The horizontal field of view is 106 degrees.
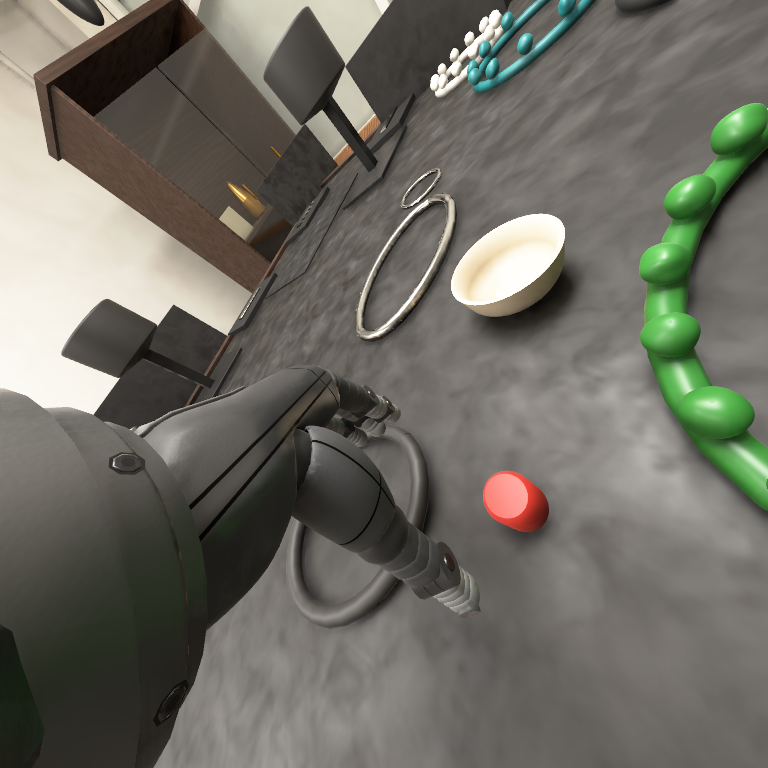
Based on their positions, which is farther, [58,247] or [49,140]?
[58,247]

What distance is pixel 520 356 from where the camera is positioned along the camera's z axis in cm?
24.8

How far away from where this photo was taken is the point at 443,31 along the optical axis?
86.3 cm

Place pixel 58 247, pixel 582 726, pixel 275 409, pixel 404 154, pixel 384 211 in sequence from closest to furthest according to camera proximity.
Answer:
pixel 275 409 < pixel 582 726 < pixel 384 211 < pixel 404 154 < pixel 58 247

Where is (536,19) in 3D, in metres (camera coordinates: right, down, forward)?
(0.327, -0.782, 0.612)

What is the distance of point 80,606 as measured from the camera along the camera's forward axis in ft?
0.09

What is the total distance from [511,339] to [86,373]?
303.7 cm

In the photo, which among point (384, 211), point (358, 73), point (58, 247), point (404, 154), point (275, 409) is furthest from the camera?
point (58, 247)

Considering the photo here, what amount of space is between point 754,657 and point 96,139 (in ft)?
7.79

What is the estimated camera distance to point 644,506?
15.4 centimetres

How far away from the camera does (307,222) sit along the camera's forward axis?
1190mm

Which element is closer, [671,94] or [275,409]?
[275,409]

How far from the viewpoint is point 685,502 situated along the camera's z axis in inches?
5.73

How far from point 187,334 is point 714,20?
1.39 m

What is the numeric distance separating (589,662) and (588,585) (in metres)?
0.03

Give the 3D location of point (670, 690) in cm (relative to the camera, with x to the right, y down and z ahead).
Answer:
(12.3, 13.2, 12.3)

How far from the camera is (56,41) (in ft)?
7.11

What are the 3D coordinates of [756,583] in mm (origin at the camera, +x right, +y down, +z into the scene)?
(158, 85, 121)

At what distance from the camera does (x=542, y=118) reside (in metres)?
0.41

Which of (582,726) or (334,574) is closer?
(582,726)

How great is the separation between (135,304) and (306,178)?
1975 millimetres

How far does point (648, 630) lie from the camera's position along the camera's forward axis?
13.4 centimetres

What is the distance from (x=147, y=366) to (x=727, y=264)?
1362 millimetres
